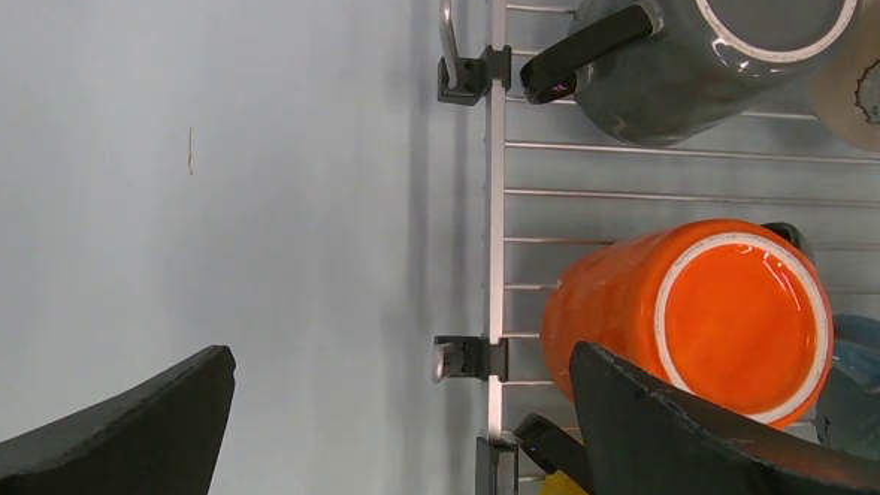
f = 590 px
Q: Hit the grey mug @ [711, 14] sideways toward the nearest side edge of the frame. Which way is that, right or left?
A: right
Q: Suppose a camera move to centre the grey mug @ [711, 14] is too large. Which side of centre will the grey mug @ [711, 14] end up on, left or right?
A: left
